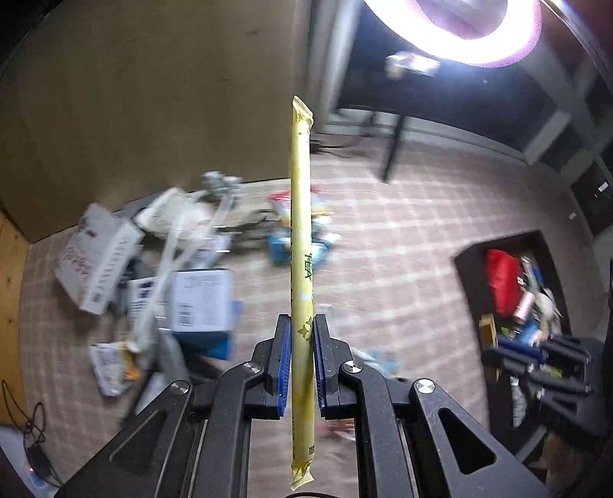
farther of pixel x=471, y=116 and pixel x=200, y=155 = Pixel x=471, y=116.
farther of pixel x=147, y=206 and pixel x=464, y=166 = Pixel x=464, y=166.
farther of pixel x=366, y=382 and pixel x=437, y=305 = Pixel x=437, y=305.
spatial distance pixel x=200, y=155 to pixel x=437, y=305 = 34.5cm.
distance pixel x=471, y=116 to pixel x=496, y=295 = 38.9cm.
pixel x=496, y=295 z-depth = 23.6cm.
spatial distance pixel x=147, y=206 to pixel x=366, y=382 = 32.1cm.
